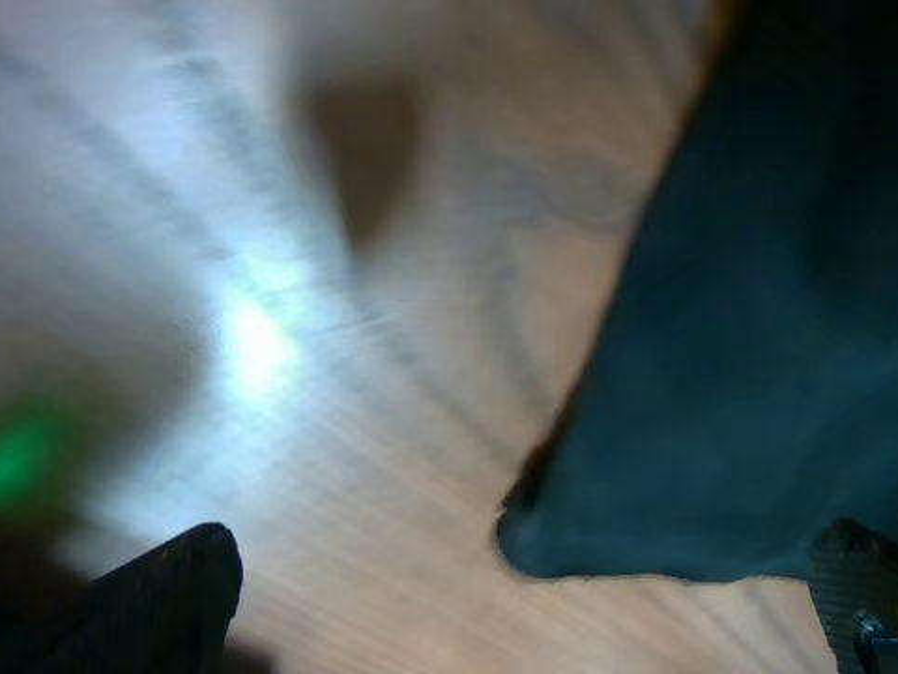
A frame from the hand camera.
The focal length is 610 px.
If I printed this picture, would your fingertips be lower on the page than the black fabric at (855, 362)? Yes.
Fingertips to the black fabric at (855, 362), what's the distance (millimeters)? Approximately 118 millimetres.
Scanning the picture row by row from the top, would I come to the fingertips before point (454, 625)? Yes.
